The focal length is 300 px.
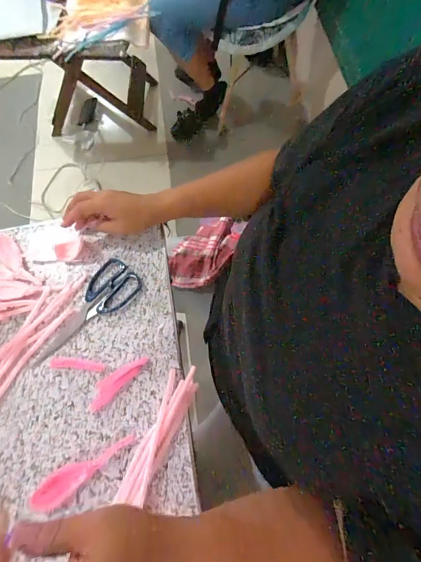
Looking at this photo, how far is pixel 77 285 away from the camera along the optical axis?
0.47 meters

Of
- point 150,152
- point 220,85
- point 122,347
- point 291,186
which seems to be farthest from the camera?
point 150,152

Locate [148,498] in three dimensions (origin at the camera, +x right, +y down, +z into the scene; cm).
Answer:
(-7.4, 25.6, 40.3)

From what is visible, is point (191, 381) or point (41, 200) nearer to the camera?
point (191, 381)

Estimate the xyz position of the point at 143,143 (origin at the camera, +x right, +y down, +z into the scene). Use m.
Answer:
(-0.316, -0.648, 1.360)

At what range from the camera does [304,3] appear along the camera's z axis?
843 mm

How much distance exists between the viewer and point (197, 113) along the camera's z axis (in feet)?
4.23

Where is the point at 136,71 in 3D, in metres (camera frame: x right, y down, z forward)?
(-0.364, -1.026, 1.383)

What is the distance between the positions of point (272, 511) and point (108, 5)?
1288 millimetres

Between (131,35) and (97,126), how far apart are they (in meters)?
0.55

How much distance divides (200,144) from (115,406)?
49.15 inches

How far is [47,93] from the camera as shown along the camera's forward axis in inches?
49.66

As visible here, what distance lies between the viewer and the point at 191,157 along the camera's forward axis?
136.6cm

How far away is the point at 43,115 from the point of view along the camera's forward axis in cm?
129.3

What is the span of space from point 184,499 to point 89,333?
0.24 meters

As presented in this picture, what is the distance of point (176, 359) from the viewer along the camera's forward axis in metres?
0.44

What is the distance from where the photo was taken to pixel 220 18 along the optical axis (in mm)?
898

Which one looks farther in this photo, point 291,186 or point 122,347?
point 122,347

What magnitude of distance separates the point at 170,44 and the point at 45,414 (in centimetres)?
115.9

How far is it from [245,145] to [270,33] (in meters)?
0.55

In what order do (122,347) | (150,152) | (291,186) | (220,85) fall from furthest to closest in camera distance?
(150,152) > (220,85) > (122,347) > (291,186)

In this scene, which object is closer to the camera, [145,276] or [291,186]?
[291,186]

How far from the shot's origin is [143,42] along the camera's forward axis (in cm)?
86.7
